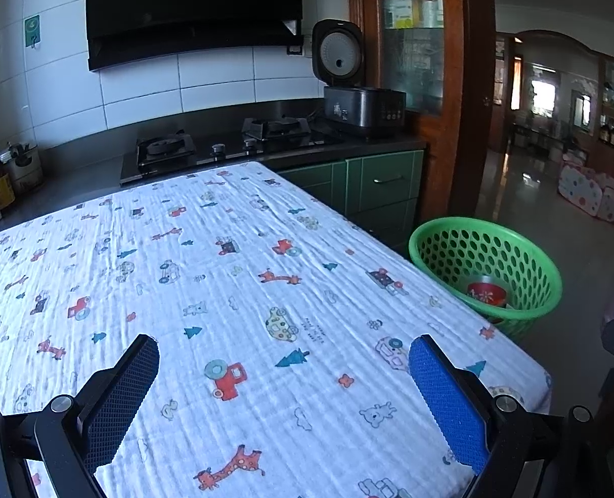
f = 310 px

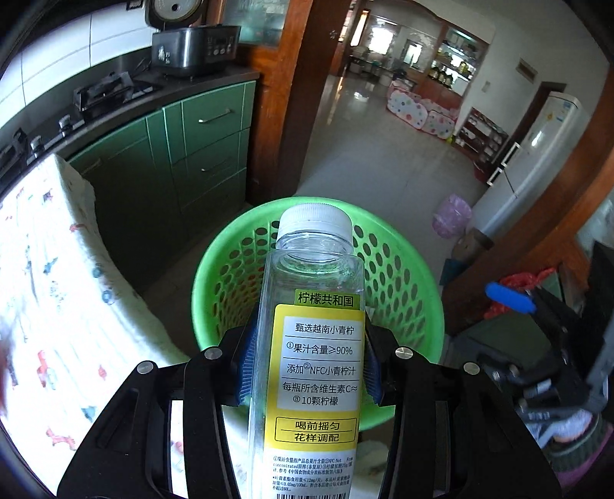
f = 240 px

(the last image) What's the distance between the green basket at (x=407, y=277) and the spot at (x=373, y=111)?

3.415 m

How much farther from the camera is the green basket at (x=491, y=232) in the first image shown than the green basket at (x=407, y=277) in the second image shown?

0.227 m

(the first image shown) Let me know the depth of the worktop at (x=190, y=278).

0.365 m

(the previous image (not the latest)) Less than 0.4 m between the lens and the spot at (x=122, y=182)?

Nope

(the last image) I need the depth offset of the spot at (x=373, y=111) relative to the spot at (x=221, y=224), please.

1.802 m

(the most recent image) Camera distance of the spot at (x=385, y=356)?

0.079 m

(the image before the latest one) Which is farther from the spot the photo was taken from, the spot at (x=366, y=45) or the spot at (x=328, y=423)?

The spot at (x=366, y=45)

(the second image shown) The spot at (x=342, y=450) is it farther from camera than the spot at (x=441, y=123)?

Nope

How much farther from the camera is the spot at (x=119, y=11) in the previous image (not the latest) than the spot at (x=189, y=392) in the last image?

0.663 m

